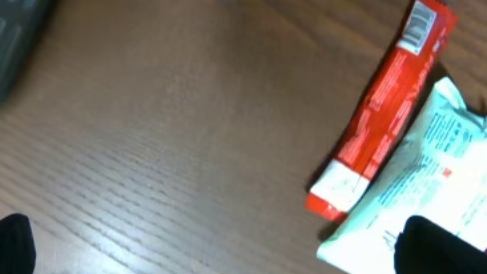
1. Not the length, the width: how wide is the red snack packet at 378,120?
I'd say 2.8 cm.
